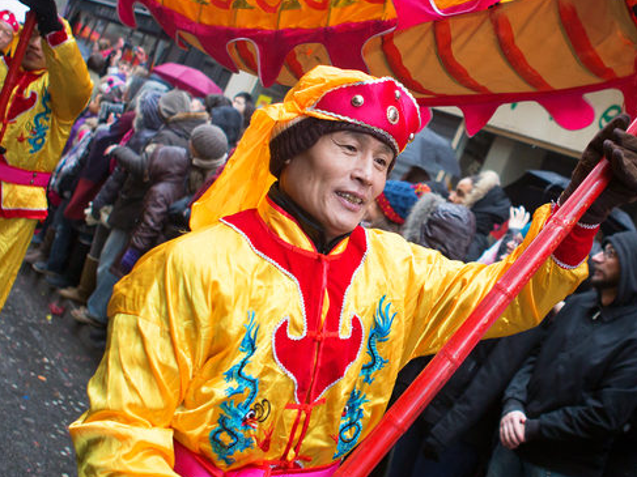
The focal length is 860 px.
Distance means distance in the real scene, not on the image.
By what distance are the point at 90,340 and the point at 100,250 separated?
1.01m

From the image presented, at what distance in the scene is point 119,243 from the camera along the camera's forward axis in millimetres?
6419

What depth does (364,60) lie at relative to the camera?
98.0 inches

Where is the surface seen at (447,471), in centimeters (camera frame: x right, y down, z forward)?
(56, 99, 373)

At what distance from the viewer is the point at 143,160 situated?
612 cm

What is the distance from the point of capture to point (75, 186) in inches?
290

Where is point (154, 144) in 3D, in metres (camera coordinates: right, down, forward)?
(-1.12, -0.66, 6.11)

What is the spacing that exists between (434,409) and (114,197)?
143 inches

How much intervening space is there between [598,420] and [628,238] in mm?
692

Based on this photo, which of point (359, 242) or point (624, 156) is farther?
point (359, 242)

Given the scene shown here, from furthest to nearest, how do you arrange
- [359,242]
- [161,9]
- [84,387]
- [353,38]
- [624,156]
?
[84,387]
[161,9]
[353,38]
[359,242]
[624,156]

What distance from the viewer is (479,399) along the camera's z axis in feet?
11.8

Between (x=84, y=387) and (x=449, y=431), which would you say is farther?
(x=84, y=387)

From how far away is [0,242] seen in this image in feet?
12.6

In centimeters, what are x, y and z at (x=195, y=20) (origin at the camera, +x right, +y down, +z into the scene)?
(-41, -74, 293)

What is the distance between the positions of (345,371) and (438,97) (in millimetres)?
931

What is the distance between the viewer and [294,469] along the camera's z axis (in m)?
1.96

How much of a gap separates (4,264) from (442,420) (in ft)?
6.44

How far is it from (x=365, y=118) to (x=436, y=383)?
0.59 meters

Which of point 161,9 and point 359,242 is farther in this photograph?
point 161,9

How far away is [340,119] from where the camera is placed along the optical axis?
1863 millimetres

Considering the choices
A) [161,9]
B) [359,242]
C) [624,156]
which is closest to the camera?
[624,156]

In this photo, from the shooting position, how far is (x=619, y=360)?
3.20 meters
